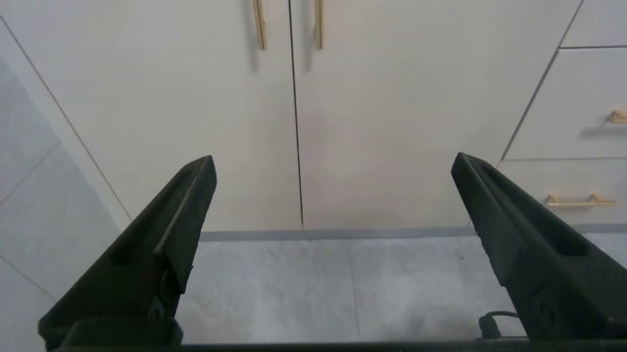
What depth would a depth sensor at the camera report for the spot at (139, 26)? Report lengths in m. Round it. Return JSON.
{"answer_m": 0.43}
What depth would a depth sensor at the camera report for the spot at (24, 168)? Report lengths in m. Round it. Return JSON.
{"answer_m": 0.50}
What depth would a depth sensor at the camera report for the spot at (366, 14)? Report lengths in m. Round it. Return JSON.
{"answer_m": 0.43}
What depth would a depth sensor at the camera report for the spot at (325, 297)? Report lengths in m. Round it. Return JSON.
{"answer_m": 0.75}
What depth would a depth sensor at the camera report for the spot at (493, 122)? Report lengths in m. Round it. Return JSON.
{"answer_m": 0.56}
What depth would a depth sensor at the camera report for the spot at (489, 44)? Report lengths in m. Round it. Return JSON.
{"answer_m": 0.46}
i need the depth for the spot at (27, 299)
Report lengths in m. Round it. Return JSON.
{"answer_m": 0.51}
